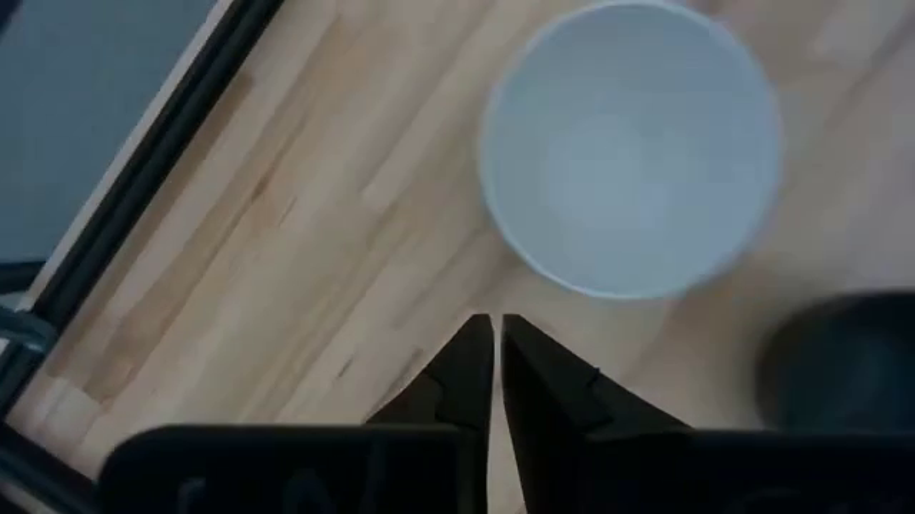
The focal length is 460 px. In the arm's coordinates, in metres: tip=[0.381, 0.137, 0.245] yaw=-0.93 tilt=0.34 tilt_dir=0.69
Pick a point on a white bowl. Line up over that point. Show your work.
White bowl: at (631, 134)
Going straight down, the gripper lands at: (480, 282)
Gap right in the image ~ 0.082 m
Gap up in the image ~ 0.087 m
Image right, in the arm's axes = (cos(yaw), sin(yaw)) = (cos(-0.93), sin(-0.93)) = (0.598, -0.802)
Image up, in the arm's axes = (-sin(yaw), cos(yaw)) = (0.802, 0.598)
Move = gap right * image right + gap up * image up = 0.082 * (0.598, -0.802) + 0.087 * (0.802, 0.598) = (0.119, -0.014) m
Goal = tip + move = (0.381, 0.137) + (0.119, -0.014) = (0.500, 0.123) m
Distance to move = sqrt(0.119**2 + (-0.014)**2) = 0.120 m
Lined up before moving (within 0.02 m)? 0.120 >= 0.02, so no
